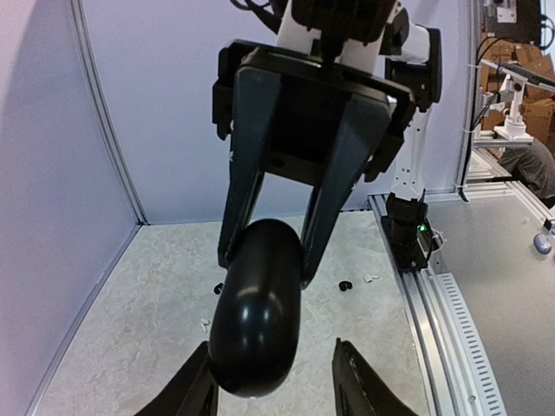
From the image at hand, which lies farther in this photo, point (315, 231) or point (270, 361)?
point (315, 231)

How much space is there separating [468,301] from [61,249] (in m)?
0.903

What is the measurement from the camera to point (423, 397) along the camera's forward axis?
346 mm

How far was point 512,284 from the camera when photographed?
0.475 metres

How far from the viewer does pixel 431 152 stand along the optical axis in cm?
74.6

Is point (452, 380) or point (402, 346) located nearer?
point (452, 380)

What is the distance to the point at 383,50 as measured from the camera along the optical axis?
0.207 meters

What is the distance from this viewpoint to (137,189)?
0.887 m

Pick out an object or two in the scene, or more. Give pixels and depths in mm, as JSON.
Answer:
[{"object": "white bud", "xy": [369, 277], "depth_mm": 580}, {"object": "black bud", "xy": [346, 284], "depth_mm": 570}]

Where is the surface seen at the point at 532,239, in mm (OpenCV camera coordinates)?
(669, 93, 563)

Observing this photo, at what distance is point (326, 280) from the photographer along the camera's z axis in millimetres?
597

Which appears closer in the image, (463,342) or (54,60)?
(463,342)

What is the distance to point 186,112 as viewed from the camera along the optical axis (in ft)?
2.437

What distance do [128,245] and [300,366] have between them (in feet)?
2.025

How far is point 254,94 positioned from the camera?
11.3 cm

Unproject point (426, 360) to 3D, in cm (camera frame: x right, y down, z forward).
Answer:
(25.1, 26.1, 39.8)

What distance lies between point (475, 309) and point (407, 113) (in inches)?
20.45

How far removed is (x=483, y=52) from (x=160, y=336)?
39.32 inches
